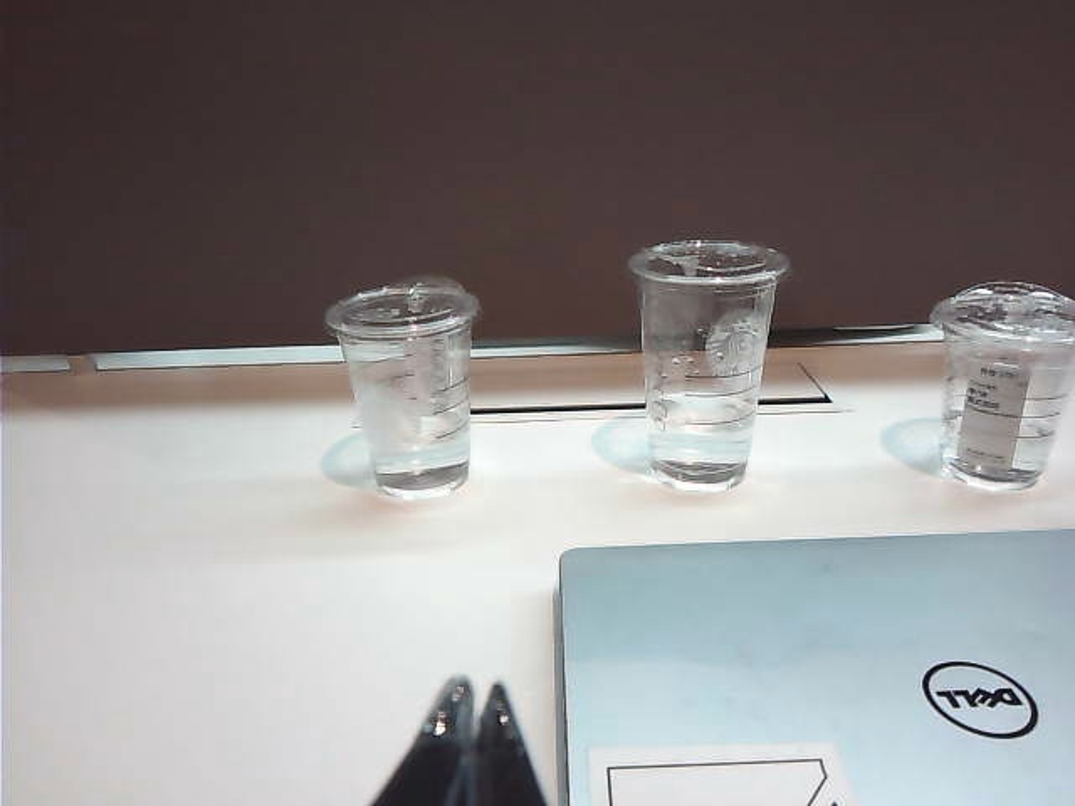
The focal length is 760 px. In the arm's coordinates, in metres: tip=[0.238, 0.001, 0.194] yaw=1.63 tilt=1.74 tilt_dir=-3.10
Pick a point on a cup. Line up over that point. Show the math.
Cup: at (707, 293)
Where the gripper would land: below the image
Offset right in the image ≈ 0.097 m
Offset up in the image ≈ 0.354 m
Image right, in the arm's axes = (cos(yaw), sin(yaw)) = (cos(1.63), sin(1.63)) = (-0.059, 0.998)
Image up, in the arm's axes = (-sin(yaw), cos(yaw)) = (-0.998, -0.059)
Move = offset right * image right + offset up * image up = 0.097 * (-0.059, 0.998) + 0.354 * (-0.998, -0.059) = (-0.359, 0.076) m
Target = tip + move = (0.238, 0.001) + (-0.359, 0.076) = (-0.121, 0.077) m
Length of the move = sqrt((-0.359)^2 + 0.076^2) = 0.367 m
Lined up before the move (within 0.02 m)? 0.367 >= 0.02, so no
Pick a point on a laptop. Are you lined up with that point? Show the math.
Laptop: at (860, 670)
Where the gripper would land: below the image
Offset right in the image ≈ 0.129 m
Offset up in the image ≈ 0.188 m
Image right, in the arm's axes = (cos(yaw), sin(yaw)) = (cos(1.63), sin(1.63)) = (-0.059, 0.998)
Image up, in the arm's axes = (-sin(yaw), cos(yaw)) = (-0.998, -0.059)
Move = offset right * image right + offset up * image up = 0.129 * (-0.059, 0.998) + 0.188 * (-0.998, -0.059) = (-0.195, 0.118) m
Target = tip + move = (0.238, 0.001) + (-0.195, 0.118) = (0.043, 0.119) m
Length of the move = sqrt((-0.195)^2 + 0.118^2) = 0.228 m
Lined up (within 0.02 m)? 0.228 >= 0.02, so no
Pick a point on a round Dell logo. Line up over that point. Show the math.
Round Dell logo: at (971, 696)
Where the gripper would land: below the image
Offset right in the image ≈ 0.167 m
Offset up in the image ≈ 0.171 m
Image right, in the arm's axes = (cos(yaw), sin(yaw)) = (cos(1.63), sin(1.63)) = (-0.059, 0.998)
Image up, in the arm's axes = (-sin(yaw), cos(yaw)) = (-0.998, -0.059)
Move = offset right * image right + offset up * image up = 0.167 * (-0.059, 0.998) + 0.171 * (-0.998, -0.059) = (-0.181, 0.157) m
Target = tip + move = (0.238, 0.001) + (-0.181, 0.157) = (0.057, 0.158) m
Length of the move = sqrt((-0.181)^2 + 0.157^2) = 0.240 m
Lined up before the move (within 0.02 m)? 0.240 >= 0.02, so no
